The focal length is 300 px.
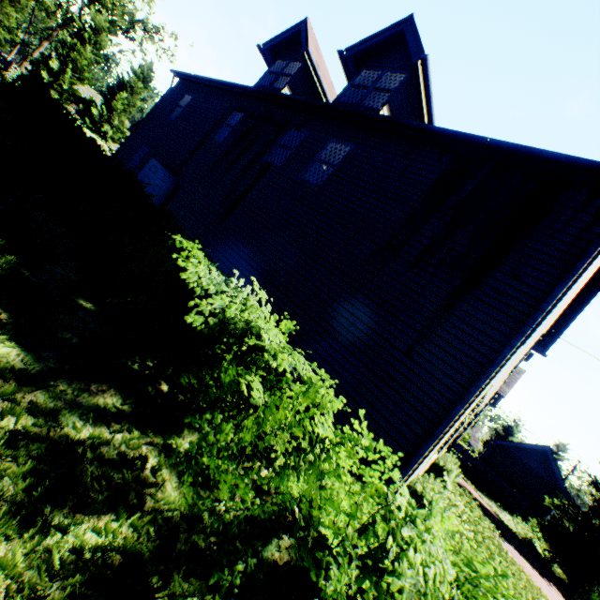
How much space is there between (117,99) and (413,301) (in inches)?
1760

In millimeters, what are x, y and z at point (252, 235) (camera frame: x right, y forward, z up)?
(-1444, 9148, 1958)

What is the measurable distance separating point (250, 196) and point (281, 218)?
6.03 feet

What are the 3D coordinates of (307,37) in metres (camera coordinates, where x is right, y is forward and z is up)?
(0.30, 11.39, 9.98)

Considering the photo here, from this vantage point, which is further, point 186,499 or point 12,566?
point 186,499

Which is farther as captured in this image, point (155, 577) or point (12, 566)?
point (155, 577)

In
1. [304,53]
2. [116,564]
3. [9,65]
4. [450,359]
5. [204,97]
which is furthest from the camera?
[9,65]

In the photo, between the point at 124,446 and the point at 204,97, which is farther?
the point at 204,97

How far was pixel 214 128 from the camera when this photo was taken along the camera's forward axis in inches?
504

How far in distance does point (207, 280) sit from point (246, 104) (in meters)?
12.3

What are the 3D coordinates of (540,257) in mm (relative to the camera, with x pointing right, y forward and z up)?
(4371, 5453, 775)

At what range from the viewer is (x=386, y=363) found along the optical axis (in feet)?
19.5

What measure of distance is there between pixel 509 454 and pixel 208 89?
3450 centimetres

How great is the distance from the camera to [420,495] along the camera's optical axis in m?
5.64

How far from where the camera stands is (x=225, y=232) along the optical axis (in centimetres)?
979

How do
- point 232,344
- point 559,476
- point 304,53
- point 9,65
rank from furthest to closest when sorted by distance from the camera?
point 9,65 > point 559,476 > point 304,53 > point 232,344

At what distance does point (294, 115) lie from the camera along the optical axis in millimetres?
10539

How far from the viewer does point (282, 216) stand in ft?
29.2

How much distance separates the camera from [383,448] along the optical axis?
2.66 meters

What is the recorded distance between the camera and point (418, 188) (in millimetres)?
7152

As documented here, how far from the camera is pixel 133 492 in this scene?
6.94 feet

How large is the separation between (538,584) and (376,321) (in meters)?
14.5

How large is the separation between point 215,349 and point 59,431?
129 centimetres
